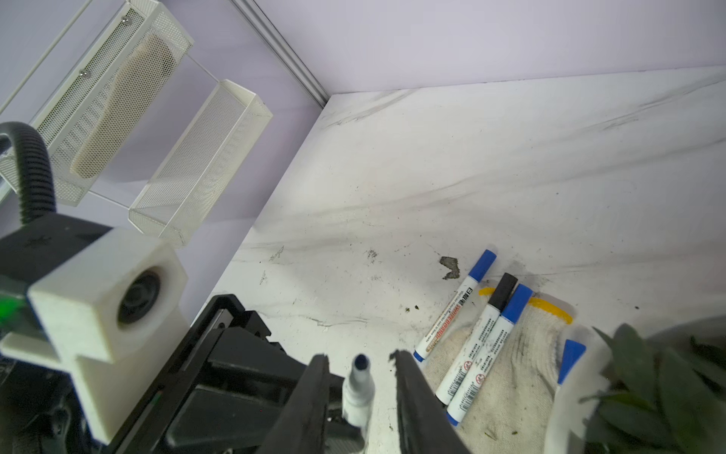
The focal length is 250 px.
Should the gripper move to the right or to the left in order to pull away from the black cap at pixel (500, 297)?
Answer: Left.
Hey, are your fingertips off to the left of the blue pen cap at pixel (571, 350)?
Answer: Yes.
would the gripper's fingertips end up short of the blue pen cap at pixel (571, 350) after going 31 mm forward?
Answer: Yes.
